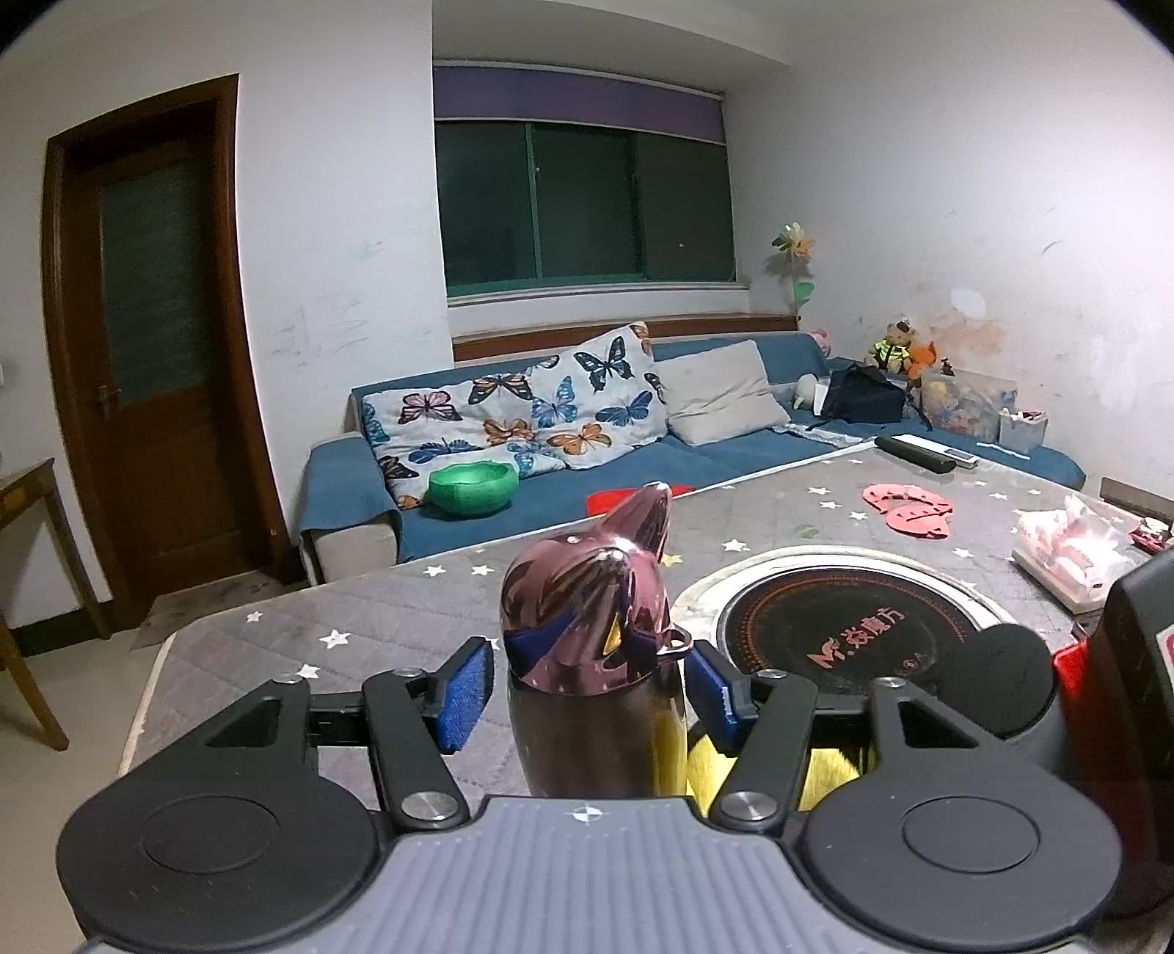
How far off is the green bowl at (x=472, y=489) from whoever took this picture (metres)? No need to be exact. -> I'd estimate 1.43 metres.
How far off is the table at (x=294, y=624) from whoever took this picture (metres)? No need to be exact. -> I'd estimate 0.46 metres.
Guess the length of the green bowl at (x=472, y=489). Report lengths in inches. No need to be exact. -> Around 10 inches long.
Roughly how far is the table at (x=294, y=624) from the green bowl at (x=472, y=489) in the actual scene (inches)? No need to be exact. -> 39 inches or so.
